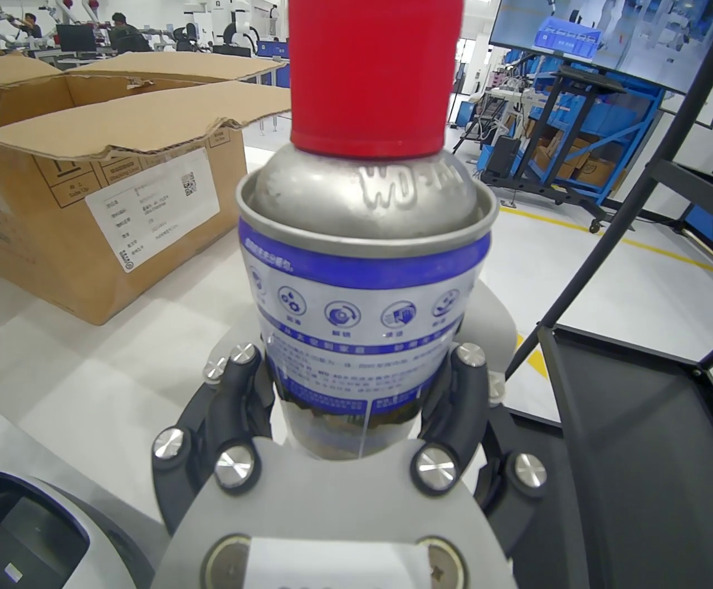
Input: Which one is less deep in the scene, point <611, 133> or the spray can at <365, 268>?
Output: The spray can at <365, 268>.
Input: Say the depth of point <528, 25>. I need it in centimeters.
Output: 156.4 centimeters.
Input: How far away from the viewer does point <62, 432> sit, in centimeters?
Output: 16.5 centimeters.
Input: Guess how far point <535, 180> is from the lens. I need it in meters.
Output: 2.266 meters.
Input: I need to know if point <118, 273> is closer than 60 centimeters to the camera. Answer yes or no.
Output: Yes.
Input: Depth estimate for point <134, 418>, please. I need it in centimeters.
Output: 17.8 centimeters.
